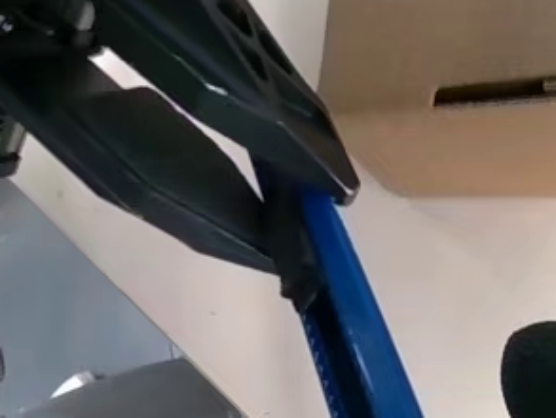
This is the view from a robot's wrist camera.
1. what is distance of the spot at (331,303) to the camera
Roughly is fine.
12 centimeters
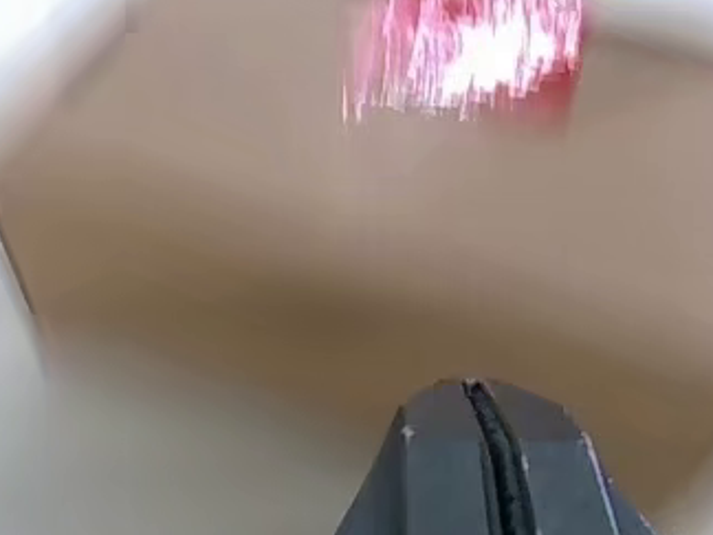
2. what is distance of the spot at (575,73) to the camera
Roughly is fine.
17 centimeters
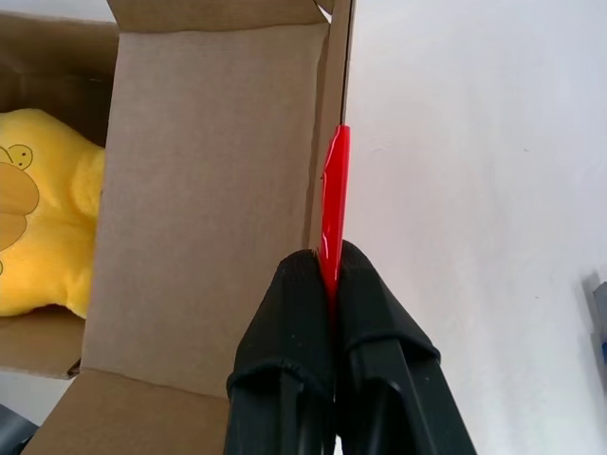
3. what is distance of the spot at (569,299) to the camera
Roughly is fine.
19 centimeters
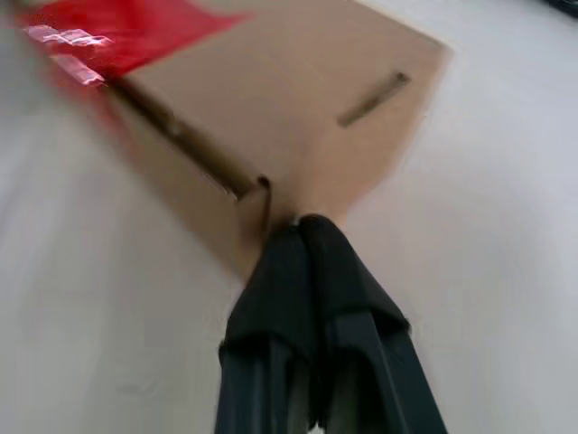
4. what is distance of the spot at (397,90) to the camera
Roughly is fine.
10 centimeters
